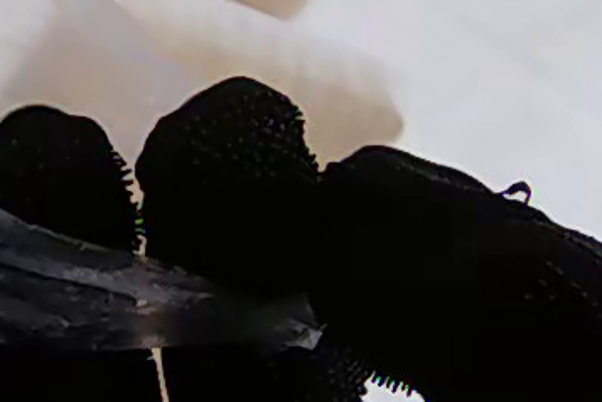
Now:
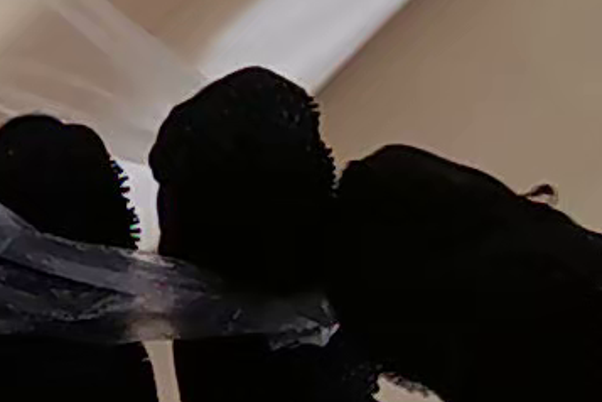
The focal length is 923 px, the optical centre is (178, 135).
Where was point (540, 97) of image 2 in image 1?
hidden
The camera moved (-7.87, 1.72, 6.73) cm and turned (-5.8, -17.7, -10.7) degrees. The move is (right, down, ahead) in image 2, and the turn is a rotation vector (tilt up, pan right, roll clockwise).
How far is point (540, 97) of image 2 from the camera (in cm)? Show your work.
Same point in image 1: hidden, so can't triangulate
Depth by eye ≈ 47.2 cm
